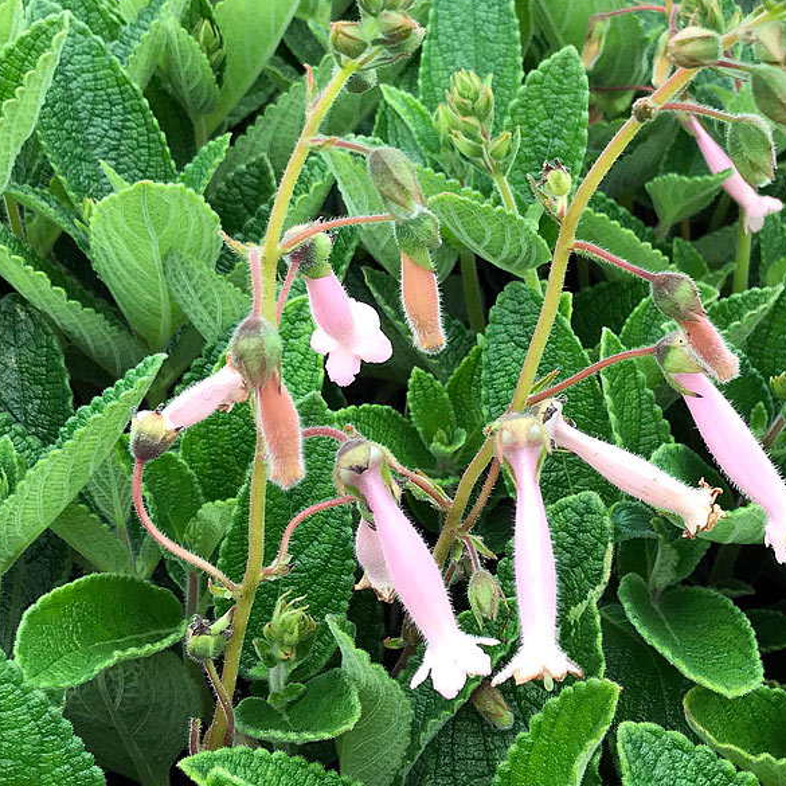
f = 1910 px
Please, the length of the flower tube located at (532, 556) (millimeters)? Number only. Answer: 39
